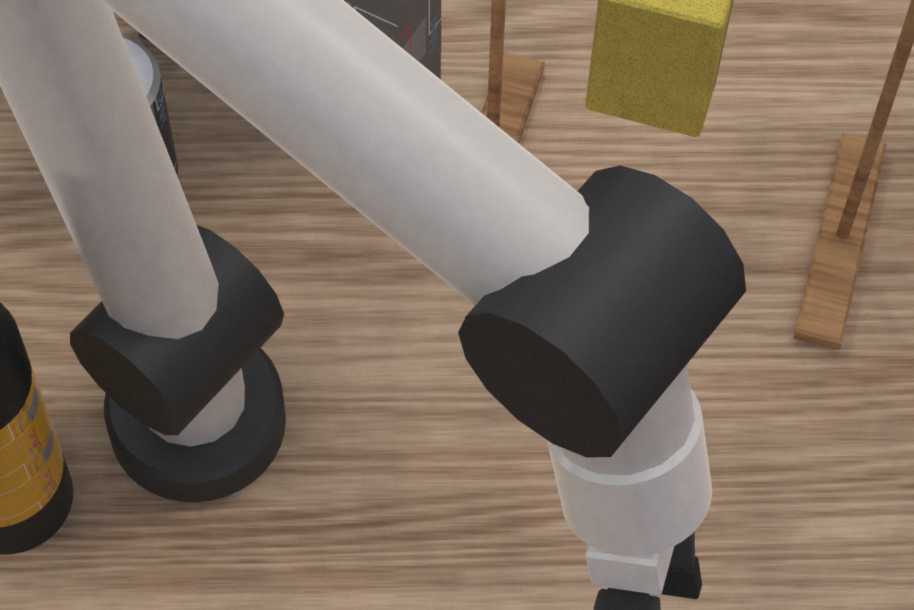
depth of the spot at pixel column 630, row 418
~0.82 m
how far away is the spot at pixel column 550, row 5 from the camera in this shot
~1.44 m
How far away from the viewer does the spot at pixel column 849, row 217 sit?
~1.31 m
